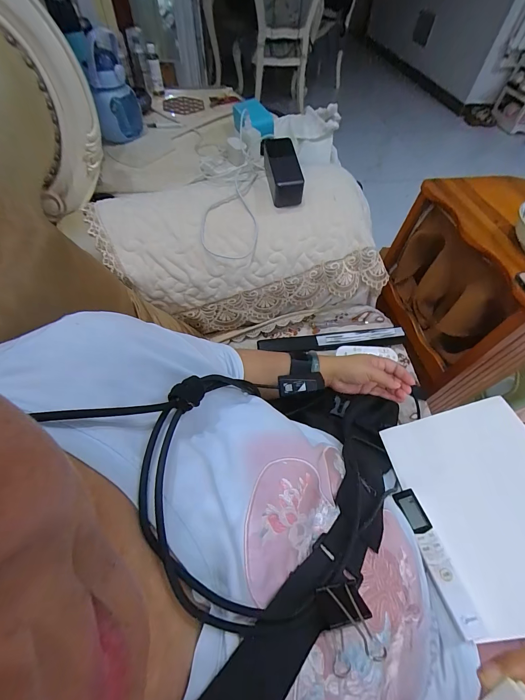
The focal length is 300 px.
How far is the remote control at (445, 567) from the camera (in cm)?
36.0
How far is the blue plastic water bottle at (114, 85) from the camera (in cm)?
77.4
